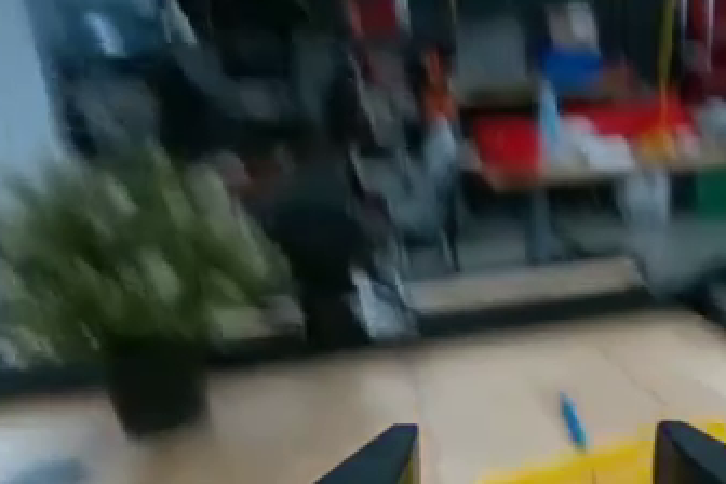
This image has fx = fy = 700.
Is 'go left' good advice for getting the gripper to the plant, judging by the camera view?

yes

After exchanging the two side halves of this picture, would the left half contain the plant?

no

